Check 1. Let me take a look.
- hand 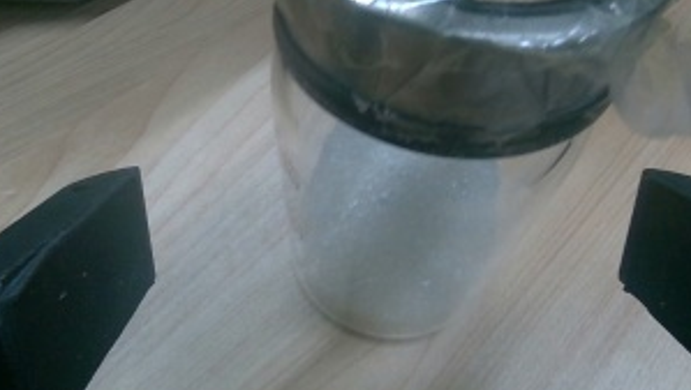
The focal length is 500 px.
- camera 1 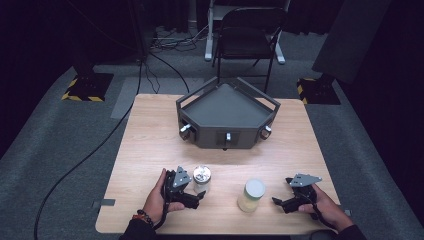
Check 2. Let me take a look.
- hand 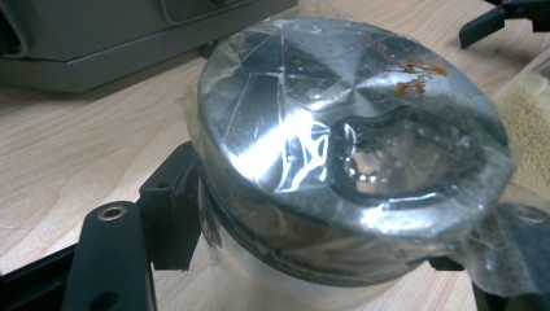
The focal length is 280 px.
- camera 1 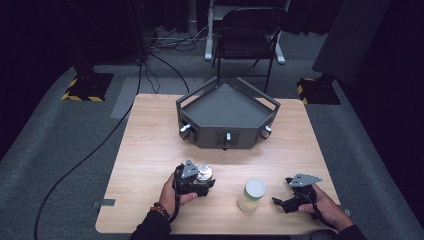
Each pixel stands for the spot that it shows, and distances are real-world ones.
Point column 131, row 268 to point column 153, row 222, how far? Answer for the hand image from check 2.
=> 2.2cm
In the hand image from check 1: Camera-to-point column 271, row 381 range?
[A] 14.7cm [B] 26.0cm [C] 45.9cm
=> [A] 14.7cm
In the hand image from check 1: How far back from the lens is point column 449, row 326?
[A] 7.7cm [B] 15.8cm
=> [B] 15.8cm
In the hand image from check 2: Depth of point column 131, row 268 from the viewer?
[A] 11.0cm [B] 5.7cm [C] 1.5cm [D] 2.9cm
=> [B] 5.7cm
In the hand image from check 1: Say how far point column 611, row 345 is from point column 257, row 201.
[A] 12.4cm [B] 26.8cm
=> [A] 12.4cm
